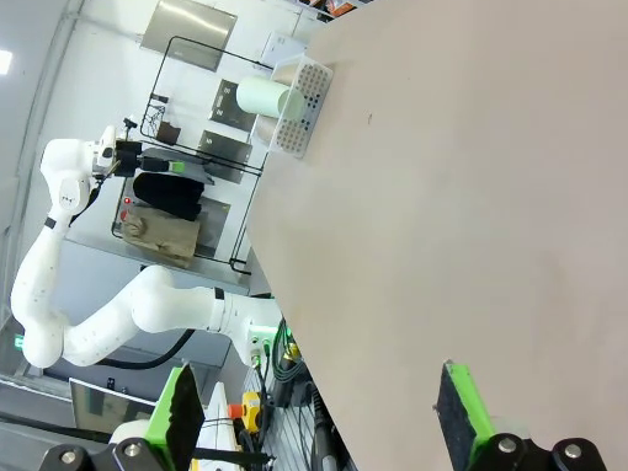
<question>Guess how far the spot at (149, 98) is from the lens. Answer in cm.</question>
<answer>381.0</answer>
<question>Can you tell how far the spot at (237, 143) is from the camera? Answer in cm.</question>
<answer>413.9</answer>
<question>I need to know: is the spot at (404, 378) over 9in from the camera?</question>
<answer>yes</answer>
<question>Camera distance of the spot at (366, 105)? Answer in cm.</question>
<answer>66.6</answer>
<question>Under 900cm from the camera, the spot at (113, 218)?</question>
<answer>yes</answer>
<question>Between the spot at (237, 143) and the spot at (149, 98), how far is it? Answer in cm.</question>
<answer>93.4</answer>
